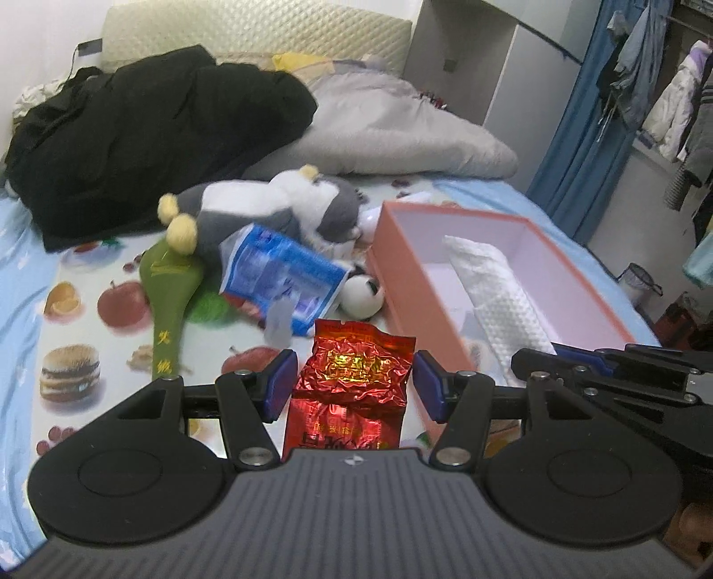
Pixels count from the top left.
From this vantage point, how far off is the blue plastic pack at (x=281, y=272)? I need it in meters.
0.398 m

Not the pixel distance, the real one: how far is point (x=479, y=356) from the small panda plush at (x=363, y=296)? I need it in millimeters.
168 mm

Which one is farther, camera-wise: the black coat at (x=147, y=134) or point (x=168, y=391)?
the black coat at (x=147, y=134)

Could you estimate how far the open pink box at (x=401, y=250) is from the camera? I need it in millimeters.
421 mm

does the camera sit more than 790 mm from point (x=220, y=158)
no

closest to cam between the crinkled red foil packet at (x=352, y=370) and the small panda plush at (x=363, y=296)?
the crinkled red foil packet

